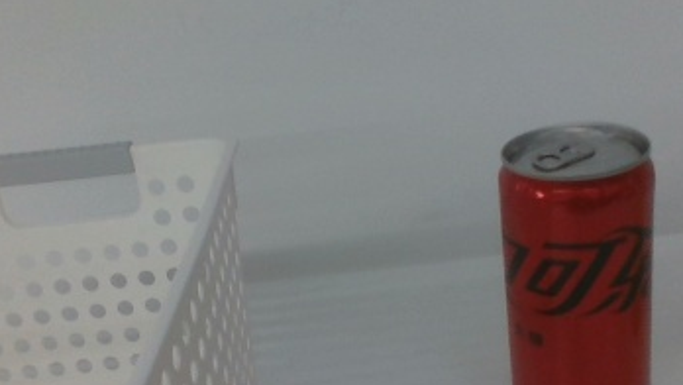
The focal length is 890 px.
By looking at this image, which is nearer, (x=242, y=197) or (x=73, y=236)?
(x=73, y=236)

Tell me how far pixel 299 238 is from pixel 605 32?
0.805 feet

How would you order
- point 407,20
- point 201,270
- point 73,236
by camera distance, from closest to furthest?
point 201,270
point 73,236
point 407,20

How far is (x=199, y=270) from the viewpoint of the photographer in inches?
12.14

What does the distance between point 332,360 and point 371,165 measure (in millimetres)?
161

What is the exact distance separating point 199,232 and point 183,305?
44 millimetres

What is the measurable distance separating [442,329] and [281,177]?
16.5 cm

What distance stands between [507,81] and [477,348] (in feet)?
0.617

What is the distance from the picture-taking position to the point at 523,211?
12.81 inches

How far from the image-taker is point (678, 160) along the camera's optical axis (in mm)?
609

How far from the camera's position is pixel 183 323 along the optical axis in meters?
0.284

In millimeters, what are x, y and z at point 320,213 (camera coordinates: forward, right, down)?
(624, -15, 15)

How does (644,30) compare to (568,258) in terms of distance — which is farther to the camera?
(644,30)

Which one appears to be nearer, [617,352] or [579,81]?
[617,352]

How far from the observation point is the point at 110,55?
0.569 meters

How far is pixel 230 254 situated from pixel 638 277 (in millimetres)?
168

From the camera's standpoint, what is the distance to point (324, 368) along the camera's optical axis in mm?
492

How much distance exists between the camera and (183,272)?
29.4cm

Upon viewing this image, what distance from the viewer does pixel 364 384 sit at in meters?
0.476

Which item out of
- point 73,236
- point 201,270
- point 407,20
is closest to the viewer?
point 201,270

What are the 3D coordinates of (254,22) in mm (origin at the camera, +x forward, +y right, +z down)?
(564, -55, -106)

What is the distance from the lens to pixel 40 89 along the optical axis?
0.578 m

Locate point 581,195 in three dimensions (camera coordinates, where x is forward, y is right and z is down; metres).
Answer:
(0.313, 0.084, 0.001)
